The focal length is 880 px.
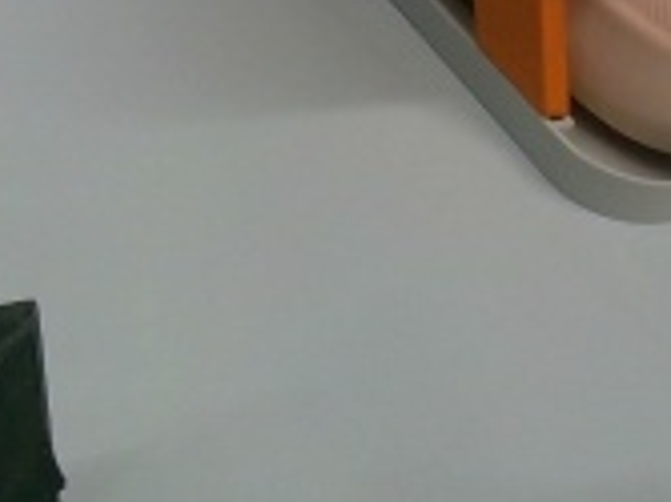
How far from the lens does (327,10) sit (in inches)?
11.00

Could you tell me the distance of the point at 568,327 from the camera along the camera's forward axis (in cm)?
18.4

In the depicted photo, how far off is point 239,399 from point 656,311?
0.10 metres

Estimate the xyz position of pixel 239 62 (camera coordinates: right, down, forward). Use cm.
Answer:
(-2.7, -5.2, 24.9)

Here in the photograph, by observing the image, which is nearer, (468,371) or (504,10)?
(468,371)

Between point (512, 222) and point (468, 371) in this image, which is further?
point (512, 222)

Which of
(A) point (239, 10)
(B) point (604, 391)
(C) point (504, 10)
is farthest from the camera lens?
(A) point (239, 10)

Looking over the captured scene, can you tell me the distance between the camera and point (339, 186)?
0.21 metres

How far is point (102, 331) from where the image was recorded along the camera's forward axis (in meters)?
0.17

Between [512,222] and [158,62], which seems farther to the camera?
[158,62]

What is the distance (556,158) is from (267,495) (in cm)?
11.9

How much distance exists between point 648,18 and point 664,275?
0.07 m

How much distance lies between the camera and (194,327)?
17.1 centimetres

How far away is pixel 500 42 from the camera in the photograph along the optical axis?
0.769 feet

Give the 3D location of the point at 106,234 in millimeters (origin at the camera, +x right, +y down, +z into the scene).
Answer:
(-49, -3, 188)

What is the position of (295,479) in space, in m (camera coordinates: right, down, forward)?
(-0.007, 0.039, 0.147)

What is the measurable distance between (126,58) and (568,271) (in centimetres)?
13.1

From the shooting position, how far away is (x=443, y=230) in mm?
203

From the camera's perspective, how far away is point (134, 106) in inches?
8.87

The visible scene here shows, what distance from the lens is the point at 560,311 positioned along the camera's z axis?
187 mm

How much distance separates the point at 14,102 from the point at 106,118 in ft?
0.08

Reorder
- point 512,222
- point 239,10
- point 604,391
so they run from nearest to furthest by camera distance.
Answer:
point 604,391
point 512,222
point 239,10
